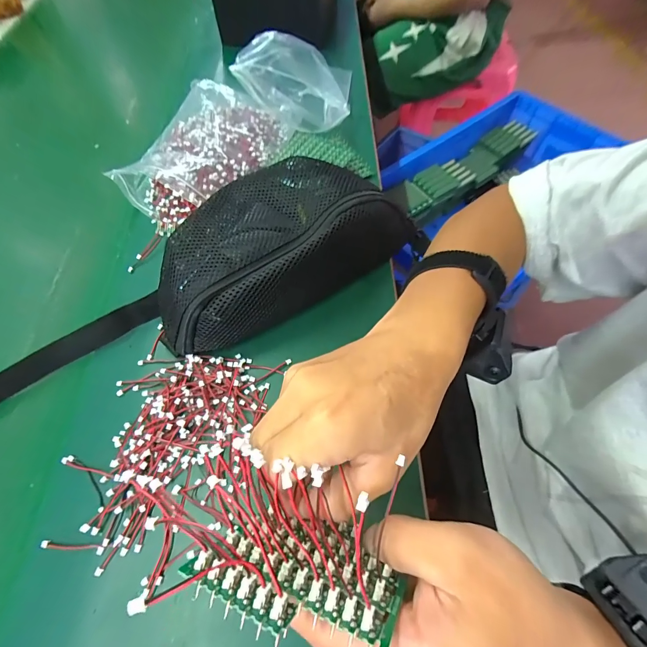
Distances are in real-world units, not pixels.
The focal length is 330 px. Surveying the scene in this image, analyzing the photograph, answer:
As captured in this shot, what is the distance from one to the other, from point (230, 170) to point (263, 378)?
252 mm

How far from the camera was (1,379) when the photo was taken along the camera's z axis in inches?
12.00

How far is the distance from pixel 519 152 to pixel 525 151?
0.092ft

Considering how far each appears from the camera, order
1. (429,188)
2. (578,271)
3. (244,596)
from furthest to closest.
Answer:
1. (429,188)
2. (578,271)
3. (244,596)

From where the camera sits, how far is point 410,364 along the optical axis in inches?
6.86

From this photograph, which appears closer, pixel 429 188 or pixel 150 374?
pixel 150 374

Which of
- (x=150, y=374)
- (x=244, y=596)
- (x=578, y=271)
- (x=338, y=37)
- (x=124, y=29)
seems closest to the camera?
(x=244, y=596)

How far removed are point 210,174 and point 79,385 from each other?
260 millimetres

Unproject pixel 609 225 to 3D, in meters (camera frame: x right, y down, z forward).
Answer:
(0.197, -0.068, 0.231)

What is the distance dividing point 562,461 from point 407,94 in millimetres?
1159

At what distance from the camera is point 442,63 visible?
0.986m

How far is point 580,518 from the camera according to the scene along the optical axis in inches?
13.28

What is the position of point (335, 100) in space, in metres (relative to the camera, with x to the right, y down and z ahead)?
(0.017, -0.299, 0.447)

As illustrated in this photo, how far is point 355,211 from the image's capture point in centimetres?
30.1

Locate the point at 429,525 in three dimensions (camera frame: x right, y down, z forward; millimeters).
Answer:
(50, 95, 157)

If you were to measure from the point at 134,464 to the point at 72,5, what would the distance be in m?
1.891

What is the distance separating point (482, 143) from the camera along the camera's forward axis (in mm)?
917

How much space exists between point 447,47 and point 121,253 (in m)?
1.076

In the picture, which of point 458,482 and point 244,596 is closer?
point 244,596

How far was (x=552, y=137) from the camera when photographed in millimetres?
941

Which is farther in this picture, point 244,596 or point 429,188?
point 429,188

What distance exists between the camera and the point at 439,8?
1.022 m

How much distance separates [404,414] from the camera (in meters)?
0.160
